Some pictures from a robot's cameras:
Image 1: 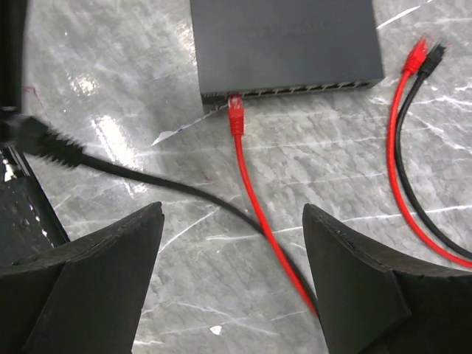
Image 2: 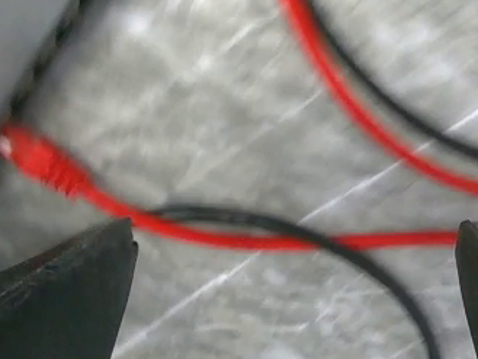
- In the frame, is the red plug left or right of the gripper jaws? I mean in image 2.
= left
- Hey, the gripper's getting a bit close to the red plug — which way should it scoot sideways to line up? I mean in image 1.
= right
